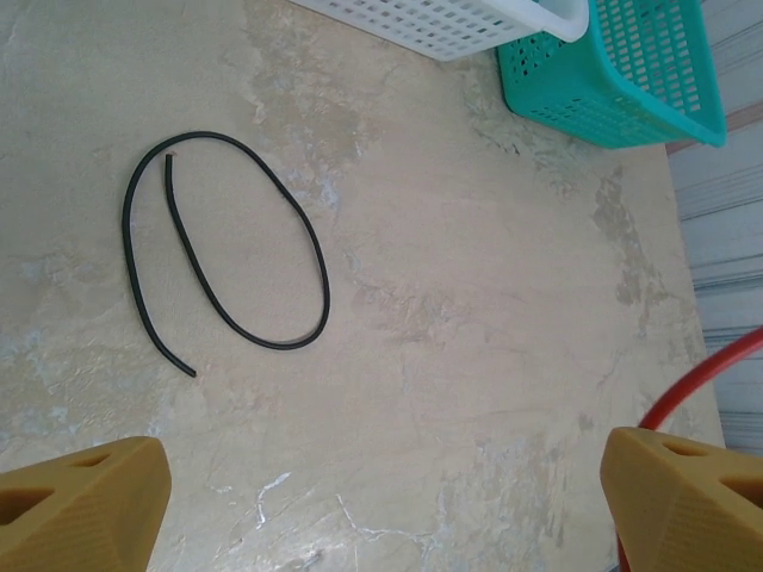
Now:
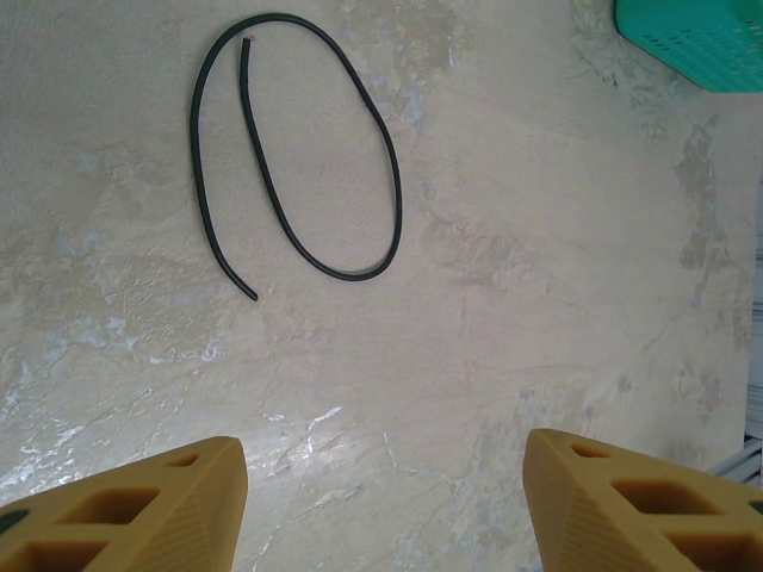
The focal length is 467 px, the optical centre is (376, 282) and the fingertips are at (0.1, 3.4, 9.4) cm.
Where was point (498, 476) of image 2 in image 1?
[468, 529]
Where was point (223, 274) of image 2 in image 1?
[161, 356]
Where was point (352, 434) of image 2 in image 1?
[305, 499]
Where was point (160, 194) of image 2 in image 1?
[97, 291]
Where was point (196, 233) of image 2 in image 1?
[133, 321]
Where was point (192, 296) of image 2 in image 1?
[132, 379]
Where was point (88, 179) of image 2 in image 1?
[30, 284]
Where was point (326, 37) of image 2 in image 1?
[241, 145]
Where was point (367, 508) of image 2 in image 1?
out of view
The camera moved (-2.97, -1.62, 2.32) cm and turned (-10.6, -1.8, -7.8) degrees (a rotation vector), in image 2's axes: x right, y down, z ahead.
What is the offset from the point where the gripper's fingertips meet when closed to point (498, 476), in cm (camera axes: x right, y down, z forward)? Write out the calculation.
Match in image 1: (468, 529)
Lens distortion: small
With the camera's turn undone = (468, 529) rotated by (10.6, 1.8, 7.8) degrees = (449, 439)
Disparity in x = 449 - 498 = -49 px
Pixels from centre = 449 - 376 = 73 px
Depth = (focal length * move right - pixels from centre * move ahead) / disparity = (467 * (-2.97) - 73 * 2.32) / (-49) = (-1386.99 - 169.36) / (-49) = -1556.35 / (-49) = 31.8 cm
Right of the camera = (x - centre x) * depth / focal length = (498 - 376) * 31.8 / 467 = 8.3 cm
Down from the camera = (y - centre y) * depth / focal length = (476 - 282) * 31.8 / 467 = 13.2 cm
Offset = (right, down, depth) - fingertips = (8.3, 13.2, 31.8) - (0.1, 3.4, 9.4) = (8.2, 9.8, 22.4) cm
Between the fingers? no
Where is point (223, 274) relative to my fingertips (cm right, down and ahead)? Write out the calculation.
Match in image 1: (161, 356)
Lens distortion: small
With the camera's turn undone = (161, 356) rotated by (10.6, 1.8, 7.8) degrees = (178, 241)
Disparity in x = 178 - 223 = -45 px
Pixels from centre = 178 - 376 = -198 px
Depth = (focal length * move right - pixels from centre * move ahead) / disparity = (467 * (-2.97) - (-198) * 2.32) / (-45) = (-1386.99 - (-459.36)) / (-45) = -927.63 / (-45) = 20.6 cm
Right of the camera = (x - centre x) * depth / focal length = (223 - 376) * 20.6 / 467 = -6.7 cm
Down from the camera = (y - centre y) * depth / focal length = (274 - 282) * 20.6 / 467 = -0.4 cm
Offset = (right, down, depth) - fingertips = (-6.7, -0.4, 20.6) - (0.1, 3.4, 9.4) = (-6.8, -3.8, 11.2) cm
Between the fingers? no
